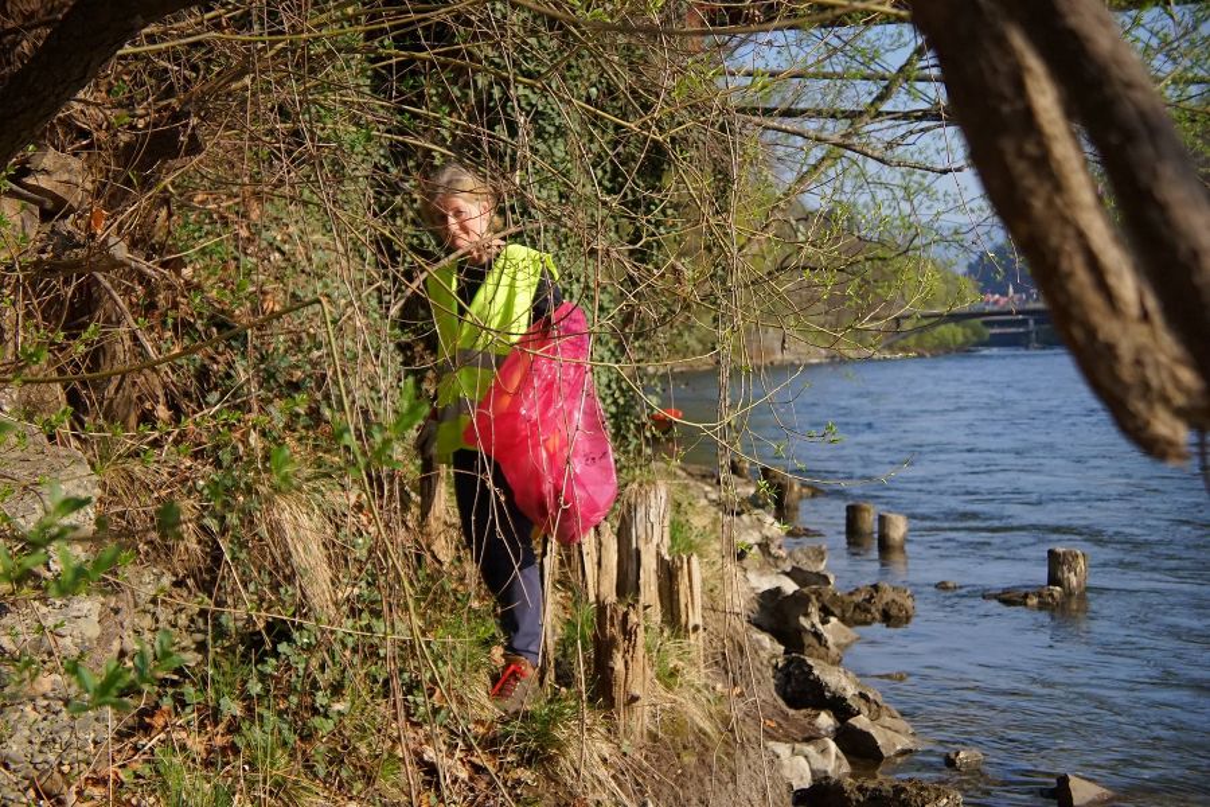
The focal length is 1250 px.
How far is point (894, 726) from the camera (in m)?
8.453
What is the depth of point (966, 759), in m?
7.973
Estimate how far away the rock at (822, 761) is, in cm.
747.7
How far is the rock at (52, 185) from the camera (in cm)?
505.5
